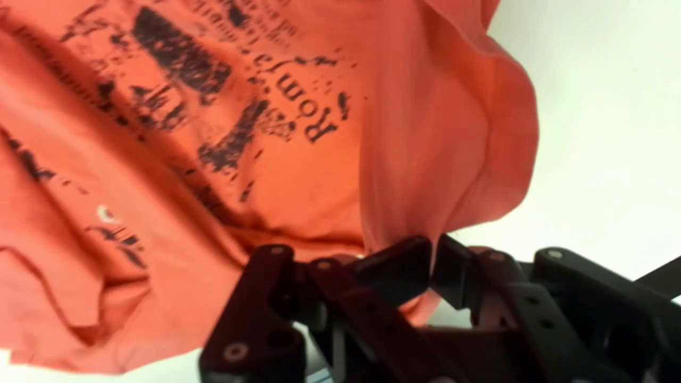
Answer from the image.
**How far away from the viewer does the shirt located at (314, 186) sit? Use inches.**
Somewhere near 10.4 inches.

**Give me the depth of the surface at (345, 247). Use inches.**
11.2 inches, roughly.

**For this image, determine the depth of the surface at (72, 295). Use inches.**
11.6 inches from the camera.

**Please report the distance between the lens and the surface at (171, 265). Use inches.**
It's about 11.0 inches away.

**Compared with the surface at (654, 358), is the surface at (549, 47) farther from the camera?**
Yes

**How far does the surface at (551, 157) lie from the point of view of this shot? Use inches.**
Depth: 10.4 inches.

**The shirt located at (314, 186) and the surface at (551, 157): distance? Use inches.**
Looks like 6.4 inches.

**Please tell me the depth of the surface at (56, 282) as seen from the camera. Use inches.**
The surface at (56, 282) sits about 11.3 inches away.

